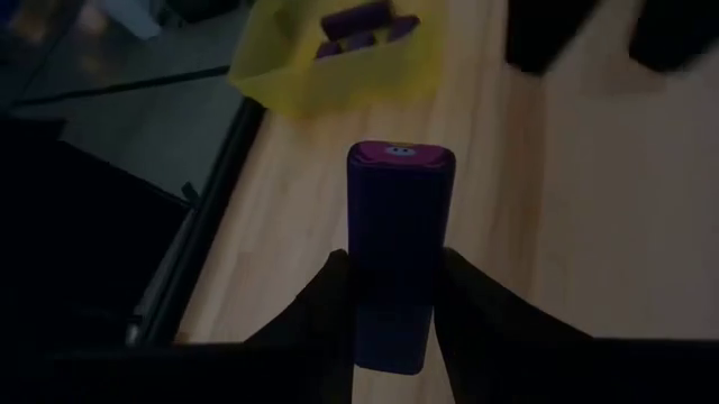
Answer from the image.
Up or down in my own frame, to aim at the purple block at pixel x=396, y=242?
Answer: Up
